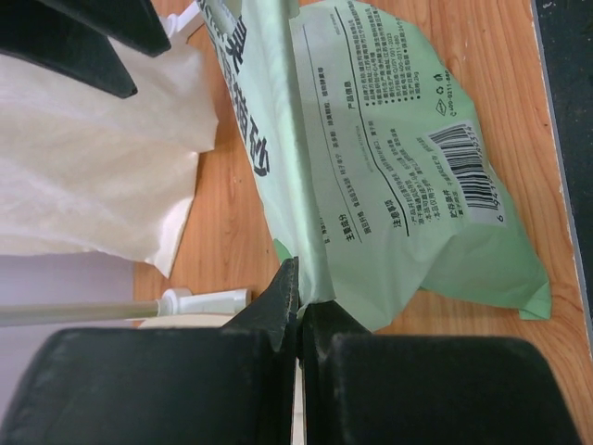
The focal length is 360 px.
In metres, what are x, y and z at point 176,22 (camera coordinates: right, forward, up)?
(-0.213, 0.605, 0.343)

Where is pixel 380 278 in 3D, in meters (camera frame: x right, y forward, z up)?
(0.040, 0.186, -0.027)

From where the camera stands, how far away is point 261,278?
0.424m

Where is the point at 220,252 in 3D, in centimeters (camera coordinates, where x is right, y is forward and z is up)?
(-11.2, 49.2, -3.6)

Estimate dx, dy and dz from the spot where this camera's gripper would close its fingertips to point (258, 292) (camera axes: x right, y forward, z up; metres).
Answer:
(-0.050, 0.275, -0.059)

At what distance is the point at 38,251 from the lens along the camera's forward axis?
0.528m

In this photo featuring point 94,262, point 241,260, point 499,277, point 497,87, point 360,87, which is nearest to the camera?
point 499,277

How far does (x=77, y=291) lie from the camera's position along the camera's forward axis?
0.637 metres

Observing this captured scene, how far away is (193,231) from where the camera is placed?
0.548m

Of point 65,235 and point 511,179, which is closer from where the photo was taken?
point 511,179

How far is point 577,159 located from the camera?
223 mm

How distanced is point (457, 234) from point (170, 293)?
43.7 cm

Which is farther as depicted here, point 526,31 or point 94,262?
point 94,262

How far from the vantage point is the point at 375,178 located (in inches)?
8.15

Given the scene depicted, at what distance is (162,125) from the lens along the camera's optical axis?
1.324 ft

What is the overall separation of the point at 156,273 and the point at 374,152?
528 millimetres

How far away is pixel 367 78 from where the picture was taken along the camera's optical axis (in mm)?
233

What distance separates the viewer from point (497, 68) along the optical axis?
0.255m

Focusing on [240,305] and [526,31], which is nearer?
[526,31]

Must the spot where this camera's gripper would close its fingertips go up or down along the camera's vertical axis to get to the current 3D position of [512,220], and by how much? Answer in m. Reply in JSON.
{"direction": "up", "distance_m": 0.022}

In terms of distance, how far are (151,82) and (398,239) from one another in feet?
1.110

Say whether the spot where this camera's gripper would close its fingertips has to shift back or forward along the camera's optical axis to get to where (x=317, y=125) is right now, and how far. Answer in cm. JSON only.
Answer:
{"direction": "forward", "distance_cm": 7.1}

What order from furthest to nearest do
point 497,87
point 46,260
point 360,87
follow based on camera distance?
point 46,260
point 497,87
point 360,87

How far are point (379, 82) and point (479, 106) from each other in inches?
3.31

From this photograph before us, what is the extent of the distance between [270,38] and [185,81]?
1.182 ft

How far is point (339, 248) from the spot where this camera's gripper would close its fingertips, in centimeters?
3.7
